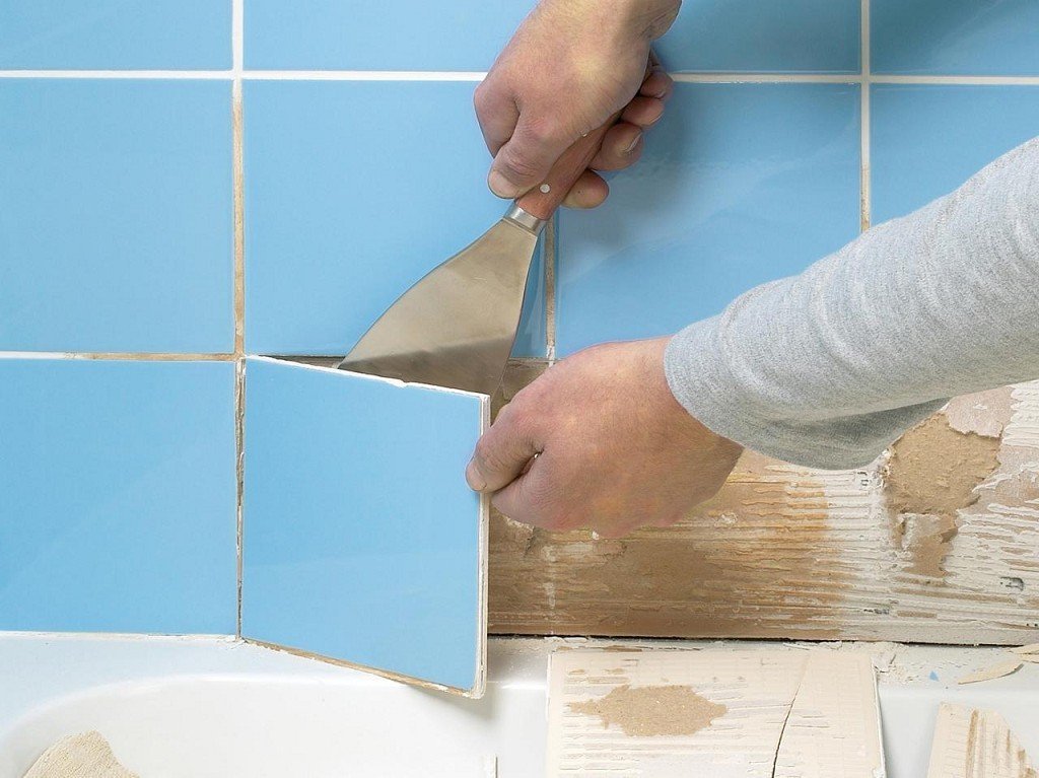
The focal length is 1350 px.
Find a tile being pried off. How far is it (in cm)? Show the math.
Position in the image: (362, 522)
Edge pixels: (309, 366), (425, 685)
Span in the image = sqrt((425 - 309)^2 + (685 - 366)^2) = 339 px
Actual span ≈ 20.0 cm
Depth = focal length * actual span / span in the image = 1350 * 20.0 / 339 = 79.6 cm
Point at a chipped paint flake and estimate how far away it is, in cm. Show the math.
Position in the image: (992, 672)
Edge pixels: (956, 682), (1024, 662)
Span in the image = sqrt((1024 - 956)^2 + (682 - 662)^2) = 71 px
Actual span ≈ 4.2 cm
Depth = focal length * actual span / span in the image = 1350 * 4.2 / 71 = 79.9 cm
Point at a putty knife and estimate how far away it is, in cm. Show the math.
Position in the image: (470, 297)
Edge pixels: (399, 378), (615, 117)
Span in the image = sqrt((615 - 399)^2 + (378 - 117)^2) = 339 px
Actual span ≈ 19.7 cm
Depth = focal length * actual span / span in the image = 1350 * 19.7 / 339 = 78.5 cm
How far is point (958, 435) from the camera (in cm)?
82.4
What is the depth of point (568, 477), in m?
0.71
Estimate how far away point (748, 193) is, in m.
0.81
